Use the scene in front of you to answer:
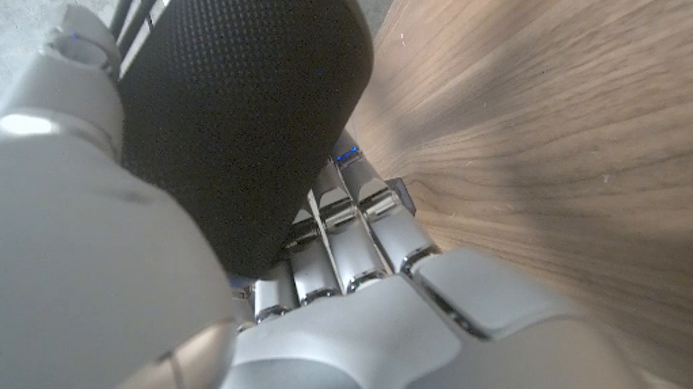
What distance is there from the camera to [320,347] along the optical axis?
0.198 feet

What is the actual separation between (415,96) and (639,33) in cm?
22.2

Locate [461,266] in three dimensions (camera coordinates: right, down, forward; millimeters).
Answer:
(27, 16, 74)

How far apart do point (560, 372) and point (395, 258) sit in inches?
1.83

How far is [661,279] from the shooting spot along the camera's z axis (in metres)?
0.139

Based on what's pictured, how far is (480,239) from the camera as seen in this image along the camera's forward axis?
26.4 cm

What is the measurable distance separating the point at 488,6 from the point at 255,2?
0.189 m

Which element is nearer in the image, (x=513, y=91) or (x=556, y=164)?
(x=556, y=164)

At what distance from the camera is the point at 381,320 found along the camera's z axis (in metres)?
0.064

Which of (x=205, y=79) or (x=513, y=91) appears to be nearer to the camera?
(x=205, y=79)

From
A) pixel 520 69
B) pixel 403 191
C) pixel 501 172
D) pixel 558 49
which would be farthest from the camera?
pixel 403 191

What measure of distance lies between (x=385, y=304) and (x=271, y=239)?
46 millimetres

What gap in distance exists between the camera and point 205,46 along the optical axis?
0.078 m

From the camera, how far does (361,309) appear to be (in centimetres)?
6.7

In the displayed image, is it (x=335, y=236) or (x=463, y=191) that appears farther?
(x=463, y=191)

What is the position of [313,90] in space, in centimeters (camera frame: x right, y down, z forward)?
(-1.0, -2.7, 8.8)

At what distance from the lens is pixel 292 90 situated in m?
0.086

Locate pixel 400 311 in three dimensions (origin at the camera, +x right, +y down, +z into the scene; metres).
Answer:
(0.011, 0.023, 0.066)

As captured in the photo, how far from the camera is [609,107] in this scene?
0.486ft

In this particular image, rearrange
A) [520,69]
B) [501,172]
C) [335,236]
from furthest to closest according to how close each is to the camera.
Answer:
[501,172], [520,69], [335,236]

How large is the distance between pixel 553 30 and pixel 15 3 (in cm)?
110.8

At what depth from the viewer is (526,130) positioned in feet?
0.648

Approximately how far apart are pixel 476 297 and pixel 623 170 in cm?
12.4
